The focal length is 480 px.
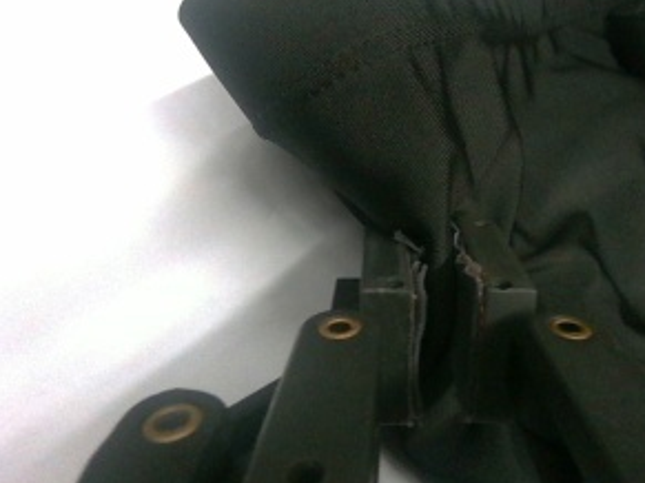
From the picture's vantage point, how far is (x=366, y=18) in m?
0.098

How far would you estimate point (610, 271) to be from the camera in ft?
0.418

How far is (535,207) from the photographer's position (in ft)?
0.442

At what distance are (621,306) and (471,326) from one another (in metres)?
0.077

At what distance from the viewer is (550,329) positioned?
0.065 m

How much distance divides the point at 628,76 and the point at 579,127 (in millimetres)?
37

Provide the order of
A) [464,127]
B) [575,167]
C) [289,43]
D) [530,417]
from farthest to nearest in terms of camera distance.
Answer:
[575,167], [464,127], [289,43], [530,417]

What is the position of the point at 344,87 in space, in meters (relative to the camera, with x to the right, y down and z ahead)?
(0.005, -0.031, 0.096)

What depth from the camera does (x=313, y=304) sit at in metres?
0.124

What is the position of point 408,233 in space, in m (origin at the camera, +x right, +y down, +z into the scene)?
(0.017, -0.002, 0.095)

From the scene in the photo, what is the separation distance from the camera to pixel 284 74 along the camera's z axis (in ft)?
0.311

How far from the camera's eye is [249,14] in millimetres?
92

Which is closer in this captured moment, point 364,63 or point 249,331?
point 364,63

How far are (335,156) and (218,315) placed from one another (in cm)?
5.0

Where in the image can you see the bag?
(623,224)

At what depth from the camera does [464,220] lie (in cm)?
9.8

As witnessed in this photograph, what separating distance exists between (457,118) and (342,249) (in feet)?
0.145

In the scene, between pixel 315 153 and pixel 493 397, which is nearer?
pixel 493 397
